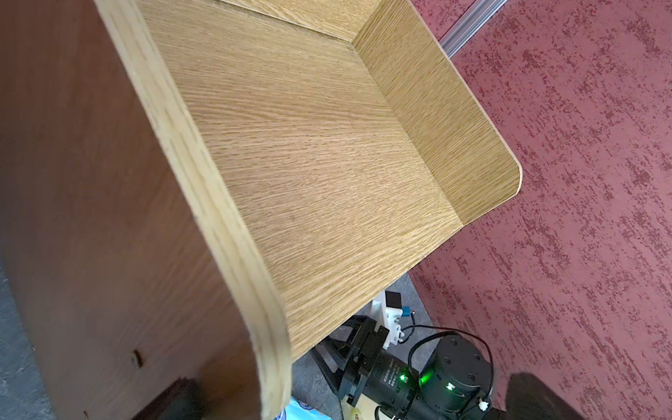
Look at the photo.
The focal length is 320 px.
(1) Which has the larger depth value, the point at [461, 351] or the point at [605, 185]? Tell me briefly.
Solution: The point at [605, 185] is further.
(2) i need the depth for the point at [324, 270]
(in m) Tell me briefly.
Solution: It's about 0.198 meters away.
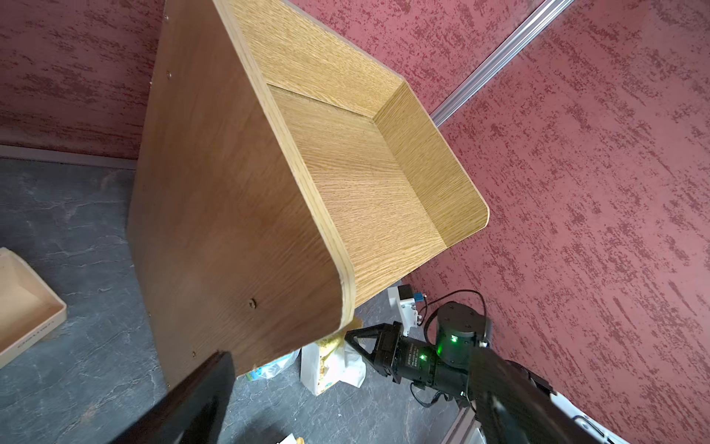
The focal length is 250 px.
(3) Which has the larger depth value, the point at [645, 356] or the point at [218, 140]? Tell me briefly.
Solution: The point at [645, 356] is further.
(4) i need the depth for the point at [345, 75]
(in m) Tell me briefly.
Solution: It's about 0.331 meters away.
